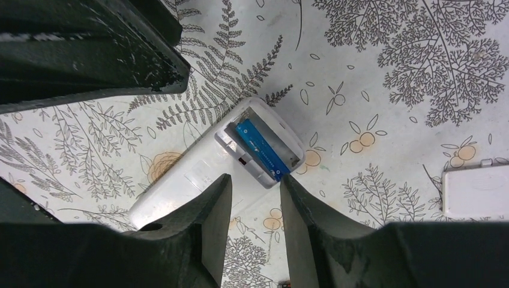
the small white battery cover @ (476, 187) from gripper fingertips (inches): 5
